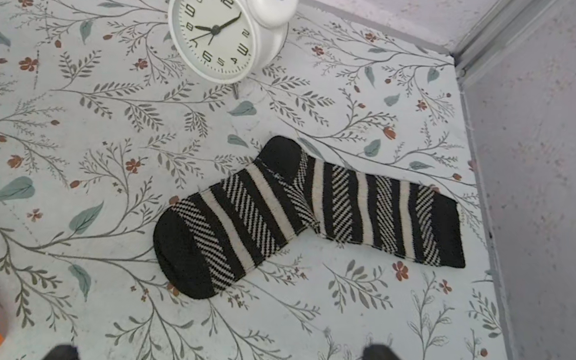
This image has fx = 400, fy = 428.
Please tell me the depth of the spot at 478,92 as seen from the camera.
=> 621 millimeters
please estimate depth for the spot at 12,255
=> 271 millimeters
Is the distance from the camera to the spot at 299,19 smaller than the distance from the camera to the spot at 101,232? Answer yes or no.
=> No
